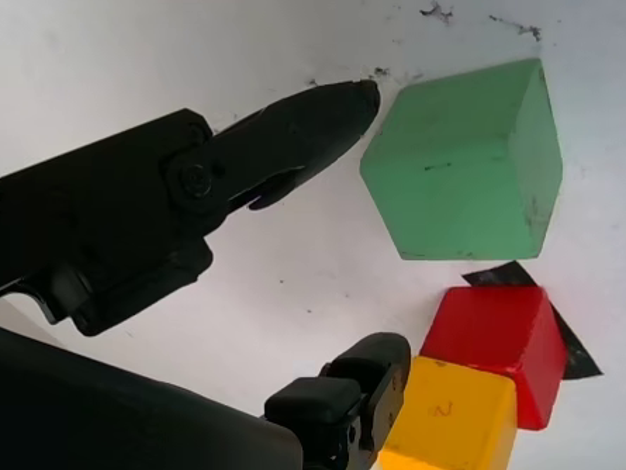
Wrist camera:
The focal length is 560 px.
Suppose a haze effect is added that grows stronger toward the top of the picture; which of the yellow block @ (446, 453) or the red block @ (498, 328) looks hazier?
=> the red block
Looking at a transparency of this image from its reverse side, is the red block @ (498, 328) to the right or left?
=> left
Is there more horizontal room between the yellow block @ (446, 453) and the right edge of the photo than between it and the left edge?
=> no
